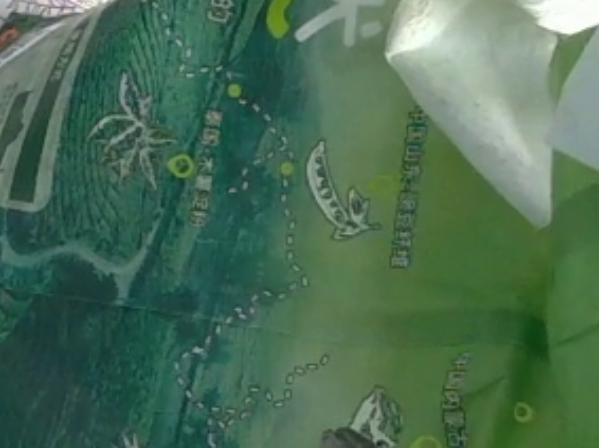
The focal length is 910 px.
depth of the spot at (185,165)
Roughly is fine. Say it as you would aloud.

two hundred ten millimetres

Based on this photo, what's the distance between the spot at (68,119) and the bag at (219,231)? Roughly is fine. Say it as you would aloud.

forty-four millimetres

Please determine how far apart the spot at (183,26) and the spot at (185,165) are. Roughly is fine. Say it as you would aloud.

thirty-one millimetres

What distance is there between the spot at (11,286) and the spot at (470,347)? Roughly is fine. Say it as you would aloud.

one hundred one millimetres

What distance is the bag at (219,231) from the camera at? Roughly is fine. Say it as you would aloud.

two hundred four millimetres

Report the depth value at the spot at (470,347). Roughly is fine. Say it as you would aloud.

one hundred eighty-two millimetres

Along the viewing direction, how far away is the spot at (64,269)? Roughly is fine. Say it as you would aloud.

two hundred three millimetres

